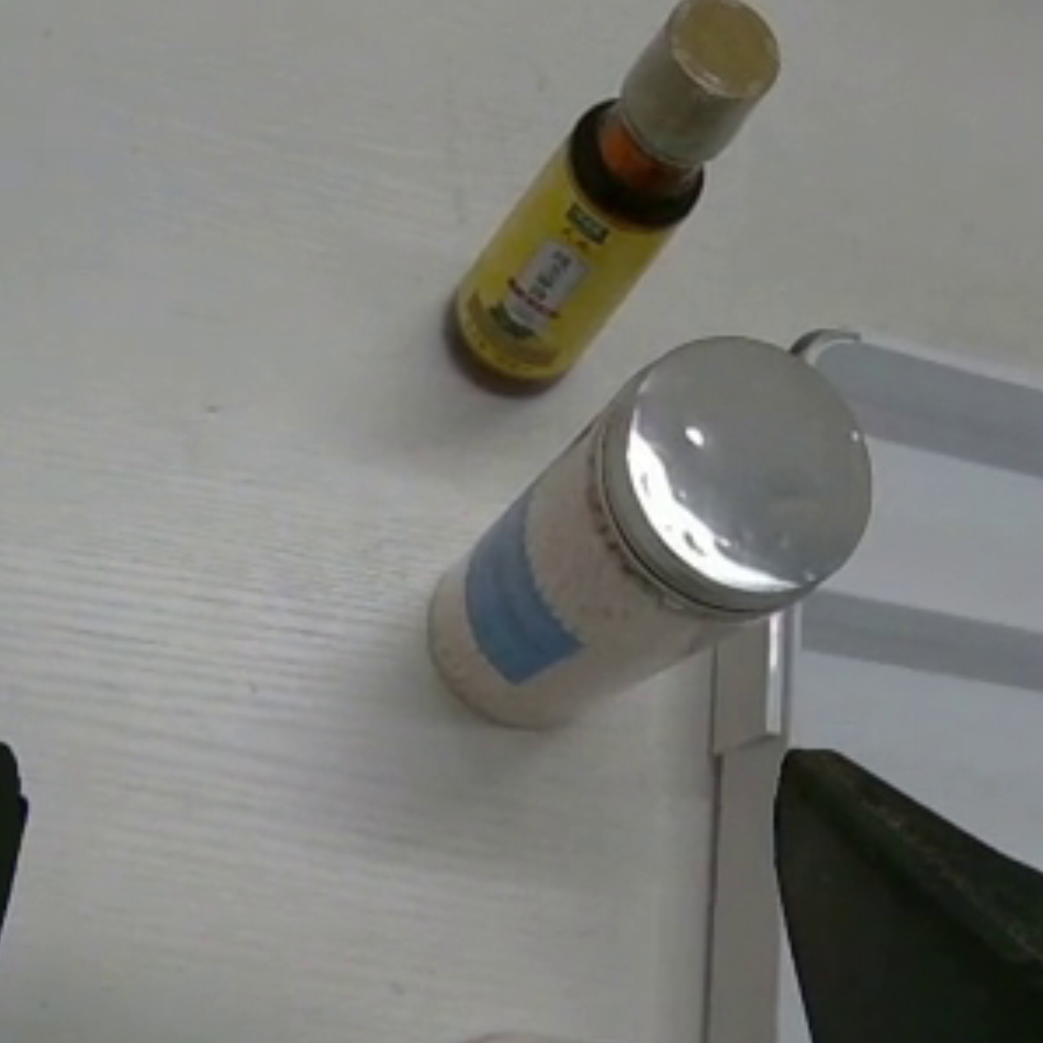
Operator: Work out how far the gold cap at (701, 75) is from the camera's viewpoint.
A: 62.9 centimeters
B: 30.0 centimeters
C: 14.3 centimeters
D: 131.8 centimeters
Robot: B: 30.0 centimeters
Operator: Grasp planning: width of the gold cap at (701, 75)?
A: 3.7 centimeters
B: 1.8 centimeters
Robot: A: 3.7 centimeters
